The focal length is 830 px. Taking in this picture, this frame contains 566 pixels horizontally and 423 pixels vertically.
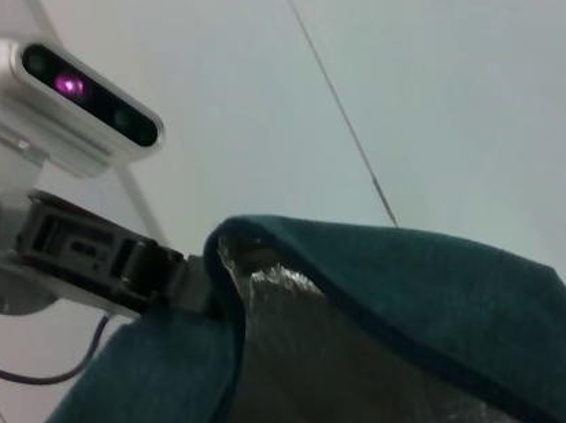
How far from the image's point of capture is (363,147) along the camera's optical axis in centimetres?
75.8

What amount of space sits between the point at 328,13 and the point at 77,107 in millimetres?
347

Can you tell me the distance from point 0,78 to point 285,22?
16.25 inches

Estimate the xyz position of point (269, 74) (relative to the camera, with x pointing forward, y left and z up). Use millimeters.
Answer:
(841, 14, 138)

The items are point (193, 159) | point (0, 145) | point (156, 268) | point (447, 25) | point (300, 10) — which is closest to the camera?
point (156, 268)

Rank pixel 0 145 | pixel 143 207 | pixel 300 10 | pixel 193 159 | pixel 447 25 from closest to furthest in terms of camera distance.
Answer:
pixel 0 145 < pixel 447 25 < pixel 300 10 < pixel 193 159 < pixel 143 207

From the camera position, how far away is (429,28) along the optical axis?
59.4 centimetres

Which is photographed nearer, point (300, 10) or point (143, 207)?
point (300, 10)

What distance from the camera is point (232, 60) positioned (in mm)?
899

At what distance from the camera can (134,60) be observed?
1.176m

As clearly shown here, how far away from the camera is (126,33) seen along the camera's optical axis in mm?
1149

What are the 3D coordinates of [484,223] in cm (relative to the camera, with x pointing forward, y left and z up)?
(65.8, -16.2, -1.0)

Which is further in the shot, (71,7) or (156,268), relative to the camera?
(71,7)

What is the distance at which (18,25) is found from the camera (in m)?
1.478

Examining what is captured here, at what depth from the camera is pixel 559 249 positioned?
0.594 meters

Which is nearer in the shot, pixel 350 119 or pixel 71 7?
pixel 350 119

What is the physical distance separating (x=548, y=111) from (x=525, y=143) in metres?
0.038

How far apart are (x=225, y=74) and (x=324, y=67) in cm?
20.9

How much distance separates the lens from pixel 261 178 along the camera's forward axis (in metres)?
0.999

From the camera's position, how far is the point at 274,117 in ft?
2.890

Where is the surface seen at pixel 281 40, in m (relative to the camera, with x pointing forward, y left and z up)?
(0.784, 0.001, 0.161)

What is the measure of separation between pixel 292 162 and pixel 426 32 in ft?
1.064

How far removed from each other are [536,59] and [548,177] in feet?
0.292
